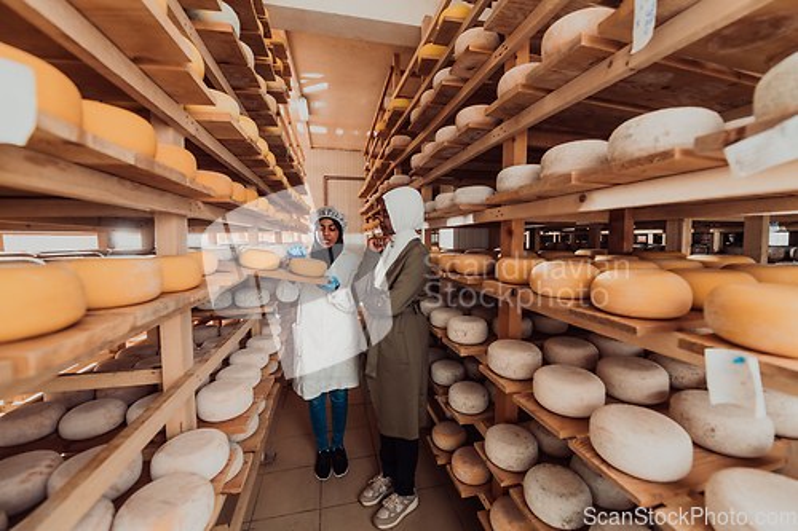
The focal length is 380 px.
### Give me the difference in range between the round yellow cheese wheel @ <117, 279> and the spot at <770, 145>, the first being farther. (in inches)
Approximately 8.0 in.

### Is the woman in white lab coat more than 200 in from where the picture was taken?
Nope.

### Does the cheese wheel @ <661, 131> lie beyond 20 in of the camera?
Yep.

